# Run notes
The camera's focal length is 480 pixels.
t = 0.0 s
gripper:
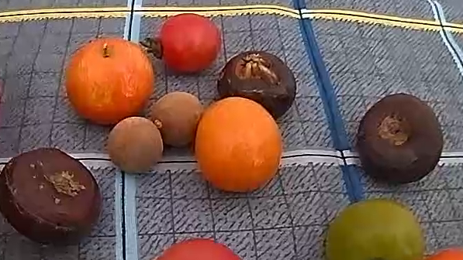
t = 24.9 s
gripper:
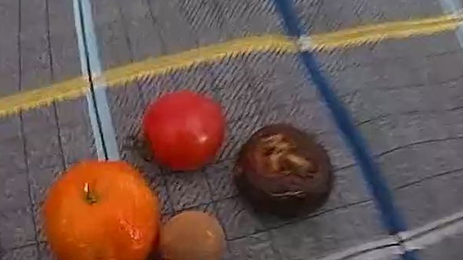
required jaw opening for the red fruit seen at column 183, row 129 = 3.3 cm.
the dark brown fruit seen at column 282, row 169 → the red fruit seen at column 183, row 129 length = 3.9 cm.
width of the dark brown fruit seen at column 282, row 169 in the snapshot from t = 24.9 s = 3.8 cm.
